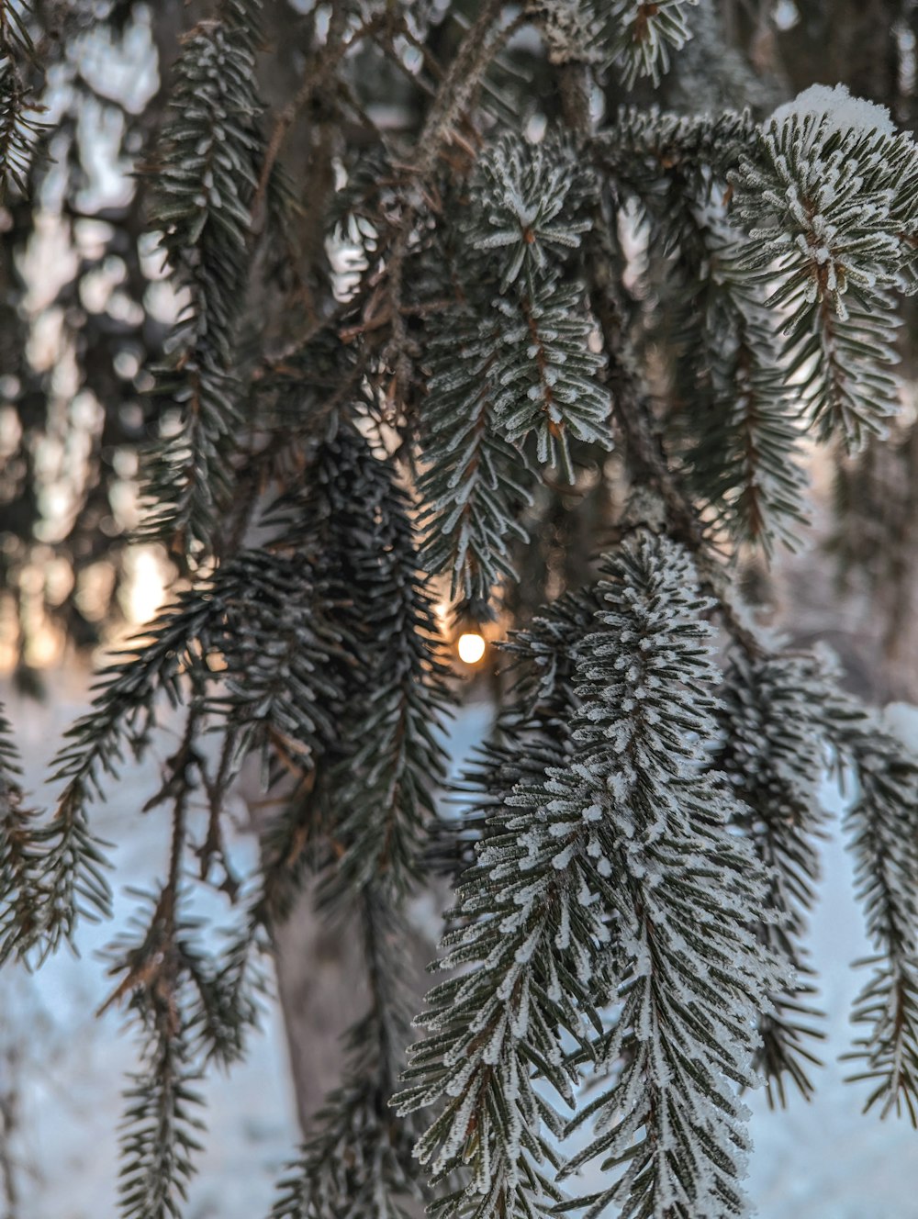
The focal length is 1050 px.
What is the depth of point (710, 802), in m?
0.307
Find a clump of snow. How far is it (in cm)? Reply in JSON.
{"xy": [838, 111], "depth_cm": 32.5}
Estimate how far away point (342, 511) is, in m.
0.398
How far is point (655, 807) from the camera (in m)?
0.298
